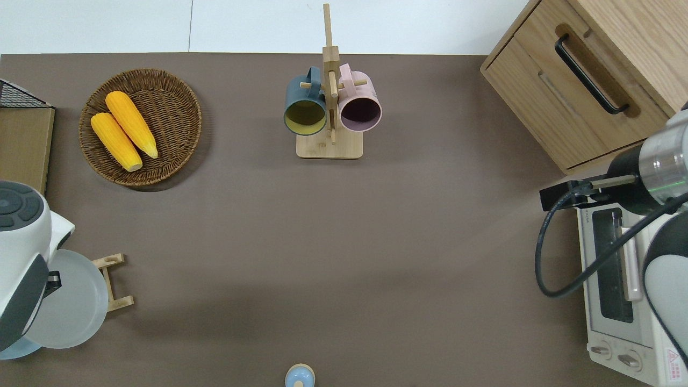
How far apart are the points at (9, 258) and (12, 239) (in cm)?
1.9
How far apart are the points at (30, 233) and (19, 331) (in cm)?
10.2
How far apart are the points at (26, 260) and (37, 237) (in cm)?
2.5
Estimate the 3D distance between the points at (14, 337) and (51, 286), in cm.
24.3
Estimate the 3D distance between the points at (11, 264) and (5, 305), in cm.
4.0
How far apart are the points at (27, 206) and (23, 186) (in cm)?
2.9
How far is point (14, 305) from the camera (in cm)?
37.6
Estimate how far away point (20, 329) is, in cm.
38.4
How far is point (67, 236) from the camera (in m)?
0.544
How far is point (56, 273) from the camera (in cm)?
60.1
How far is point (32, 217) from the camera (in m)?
0.392
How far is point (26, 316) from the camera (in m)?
0.387
